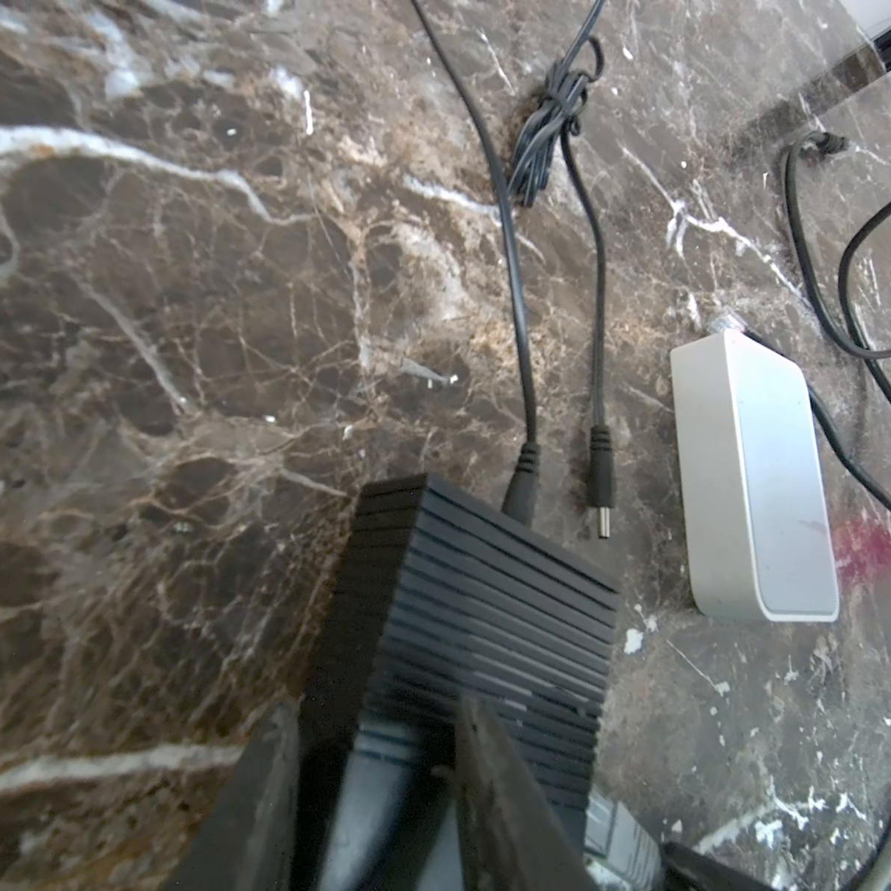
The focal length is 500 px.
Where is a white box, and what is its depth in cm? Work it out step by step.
Pixel: (751, 477)
Endpoints: (738, 332), (768, 619)
Span in the image = sqrt((768 - 738)**2 + (619 - 332)**2) = 289 px
Real span ~ 10.2 cm
Depth = focal length * real span / span in the image = 500 * 10.2 / 289 = 17.6 cm
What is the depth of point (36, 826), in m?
0.084
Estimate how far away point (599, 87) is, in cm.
22.2
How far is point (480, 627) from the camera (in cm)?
10.5
